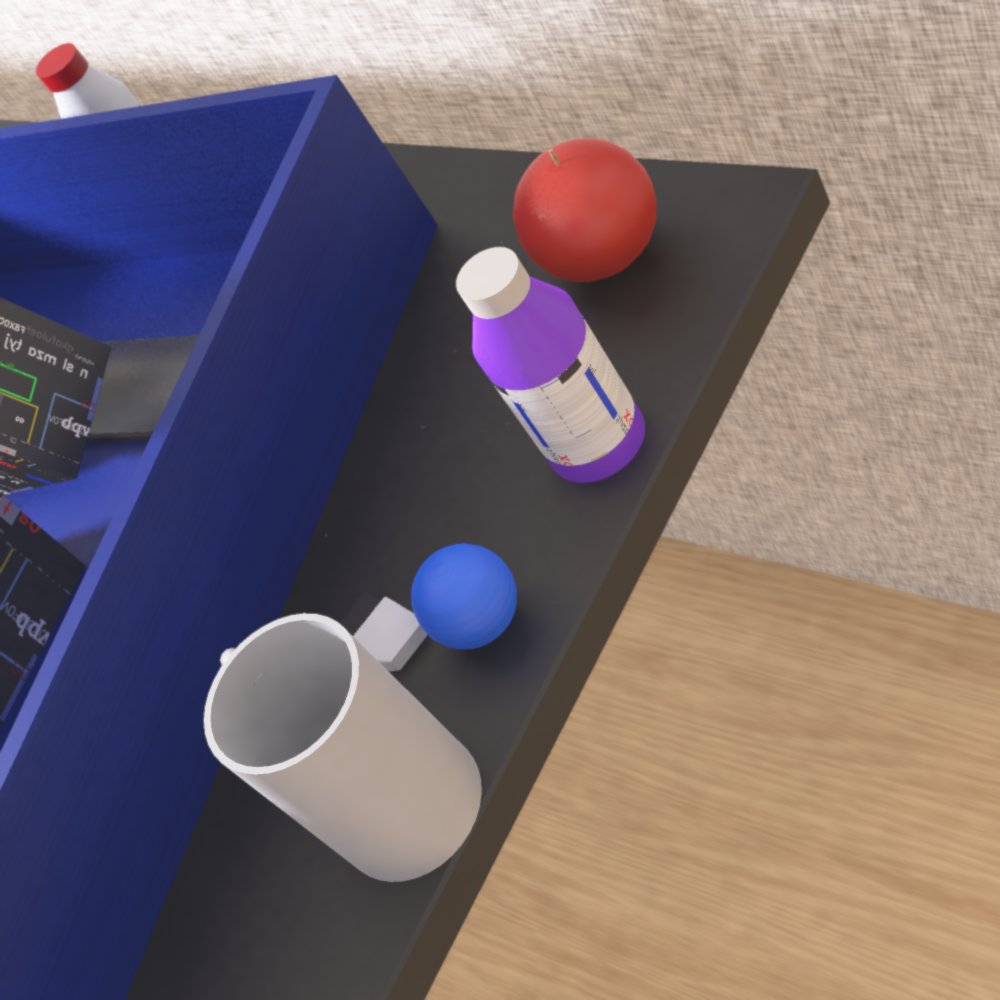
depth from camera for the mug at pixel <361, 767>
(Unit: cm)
62.5 centimetres
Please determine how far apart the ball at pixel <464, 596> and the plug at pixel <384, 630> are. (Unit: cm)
6.8 centimetres
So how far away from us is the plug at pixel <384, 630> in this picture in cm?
76.0 centimetres
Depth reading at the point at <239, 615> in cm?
78.5 centimetres
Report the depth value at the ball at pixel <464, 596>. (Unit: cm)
70.9 centimetres
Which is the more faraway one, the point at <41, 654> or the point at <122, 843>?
The point at <41, 654>
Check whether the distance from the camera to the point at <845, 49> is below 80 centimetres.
No
